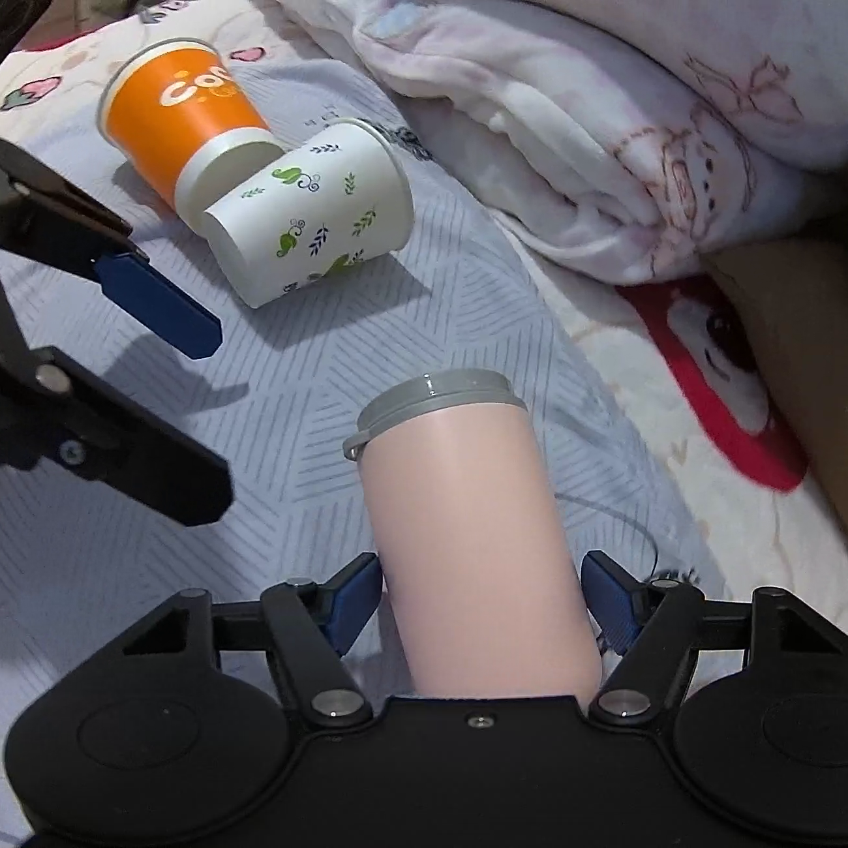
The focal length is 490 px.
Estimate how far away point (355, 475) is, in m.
0.189
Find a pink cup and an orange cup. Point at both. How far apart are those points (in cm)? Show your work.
Pink cup: at (473, 542), depth ≈ 11.8 cm
Orange cup: at (179, 124), depth ≈ 15.7 cm
Difference in the image plane ≈ 22.5 cm
Depth difference = 15.7 − 11.8 = 3.9 cm
Total distance = √(difference in the image plane² + depth difference²) = √(22.5² + 3.9²) = 22.8 cm
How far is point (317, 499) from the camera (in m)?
0.179
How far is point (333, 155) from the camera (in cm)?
17.2
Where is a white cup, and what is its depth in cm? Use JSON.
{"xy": [316, 209], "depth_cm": 17.3}
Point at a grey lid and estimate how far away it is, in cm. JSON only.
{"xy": [440, 392], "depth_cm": 13.2}
